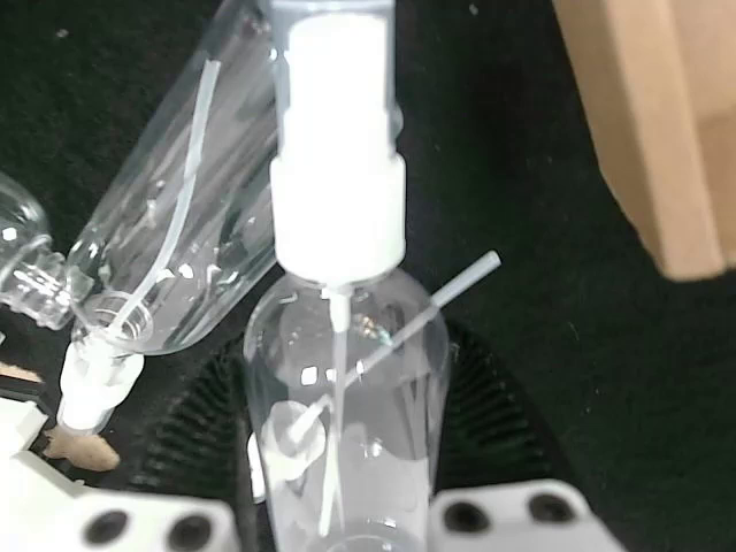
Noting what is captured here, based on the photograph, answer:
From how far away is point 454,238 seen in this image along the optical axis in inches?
5.67

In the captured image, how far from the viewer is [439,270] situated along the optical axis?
0.491 ft

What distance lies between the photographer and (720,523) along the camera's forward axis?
19.0 cm

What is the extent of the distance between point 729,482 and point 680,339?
69mm

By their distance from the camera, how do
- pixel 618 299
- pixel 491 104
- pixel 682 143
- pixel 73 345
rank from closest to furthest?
pixel 682 143 < pixel 491 104 < pixel 618 299 < pixel 73 345

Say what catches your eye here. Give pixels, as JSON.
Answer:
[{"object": "capped bottle", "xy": [342, 230]}]

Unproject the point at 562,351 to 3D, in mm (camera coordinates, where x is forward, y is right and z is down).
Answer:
(160, 61, 25)

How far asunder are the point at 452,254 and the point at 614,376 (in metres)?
0.067

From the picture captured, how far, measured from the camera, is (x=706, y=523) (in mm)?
191

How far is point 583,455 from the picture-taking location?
0.180 m

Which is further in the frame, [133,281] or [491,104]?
[133,281]

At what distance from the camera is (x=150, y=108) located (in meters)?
0.136

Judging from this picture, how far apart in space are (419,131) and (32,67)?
100mm

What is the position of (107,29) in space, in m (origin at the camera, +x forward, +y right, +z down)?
(0.127, -0.062, -0.059)

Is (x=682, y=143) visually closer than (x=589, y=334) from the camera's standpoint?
Yes

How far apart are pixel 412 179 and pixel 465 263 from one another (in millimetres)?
29

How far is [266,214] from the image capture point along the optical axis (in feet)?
0.465

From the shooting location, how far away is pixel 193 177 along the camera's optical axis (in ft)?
0.457
